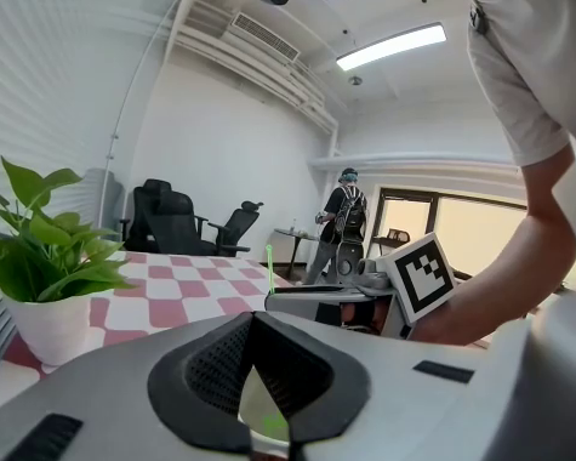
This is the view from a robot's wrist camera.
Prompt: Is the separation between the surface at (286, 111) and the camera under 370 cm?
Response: yes

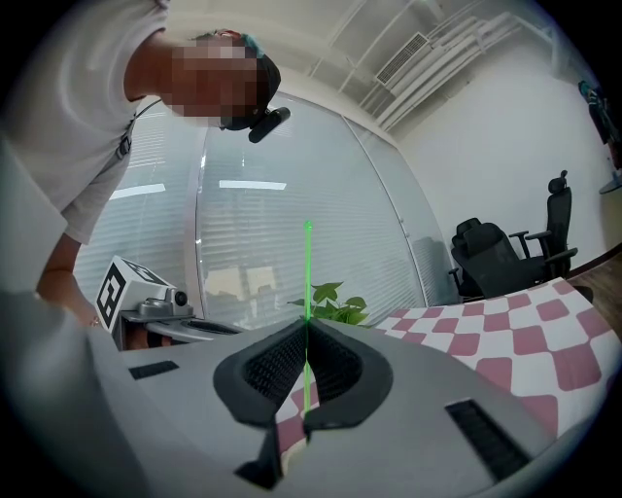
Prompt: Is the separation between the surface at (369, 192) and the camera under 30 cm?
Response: no

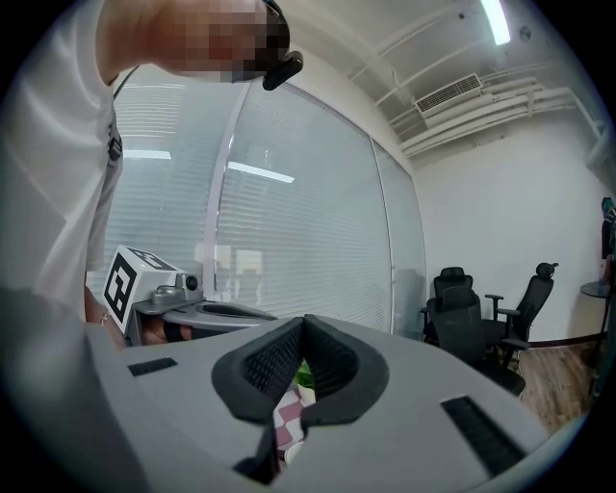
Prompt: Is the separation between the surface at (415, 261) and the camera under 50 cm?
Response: no

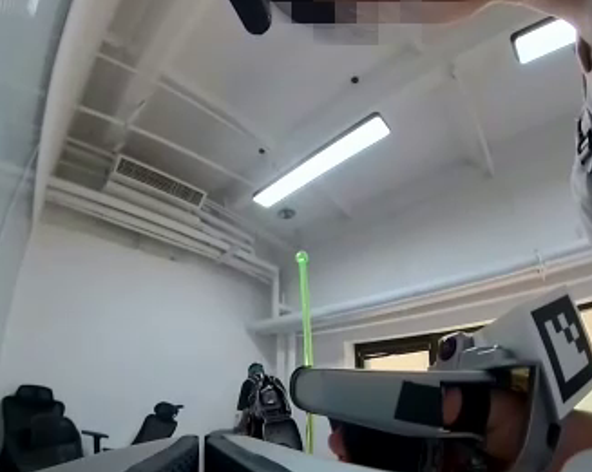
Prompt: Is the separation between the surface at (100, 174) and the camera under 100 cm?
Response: no

